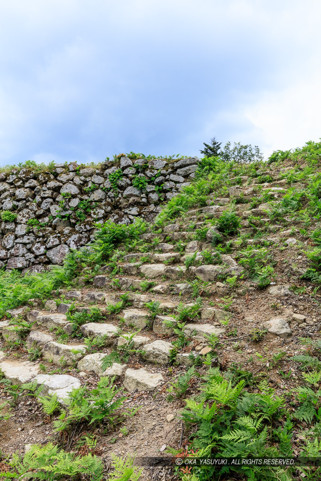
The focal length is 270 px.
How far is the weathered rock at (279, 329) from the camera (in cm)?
332.8
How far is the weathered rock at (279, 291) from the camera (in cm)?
397.3
